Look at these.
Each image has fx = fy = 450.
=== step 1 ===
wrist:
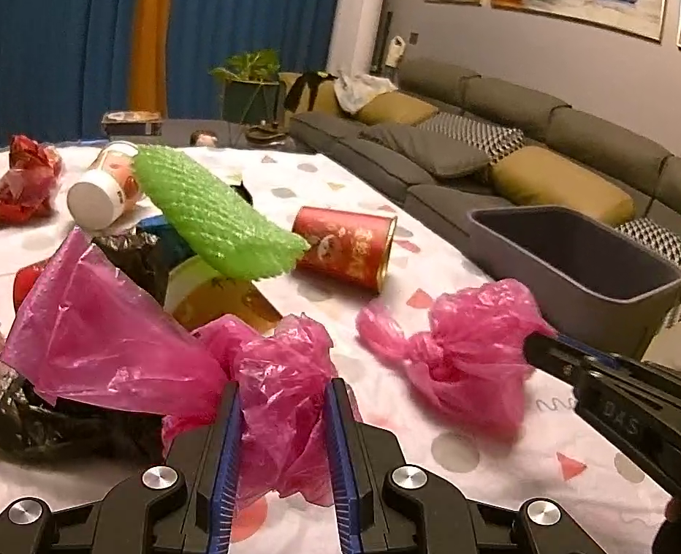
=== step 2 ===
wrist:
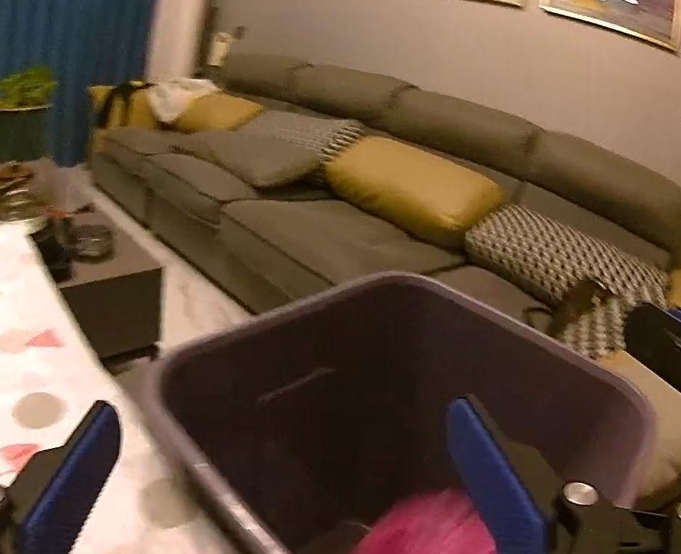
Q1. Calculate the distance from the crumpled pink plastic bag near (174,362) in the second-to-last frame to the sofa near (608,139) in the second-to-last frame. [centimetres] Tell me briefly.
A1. approx 214.8 centimeters

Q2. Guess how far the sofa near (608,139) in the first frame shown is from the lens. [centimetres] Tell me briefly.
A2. Around 170.3 centimeters.

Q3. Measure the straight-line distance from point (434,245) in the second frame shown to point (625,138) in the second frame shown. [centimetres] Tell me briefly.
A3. Around 91.3 centimeters, point to point.

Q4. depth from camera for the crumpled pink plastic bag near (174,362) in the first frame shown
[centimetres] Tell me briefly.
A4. Depth: 10.4 centimeters.

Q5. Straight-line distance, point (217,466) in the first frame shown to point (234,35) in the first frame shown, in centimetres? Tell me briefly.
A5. About 346.6 centimeters.

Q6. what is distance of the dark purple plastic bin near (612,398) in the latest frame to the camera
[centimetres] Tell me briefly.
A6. 24.3 centimeters or so.

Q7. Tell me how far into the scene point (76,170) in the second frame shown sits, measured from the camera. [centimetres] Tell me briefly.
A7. I'd say 265.1 centimeters.

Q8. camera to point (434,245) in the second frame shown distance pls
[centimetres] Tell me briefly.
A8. About 149.4 centimeters.

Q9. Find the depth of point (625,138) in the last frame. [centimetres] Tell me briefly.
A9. Depth: 140.9 centimeters.

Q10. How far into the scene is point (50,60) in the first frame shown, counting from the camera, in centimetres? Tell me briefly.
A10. It's about 232.0 centimeters away.

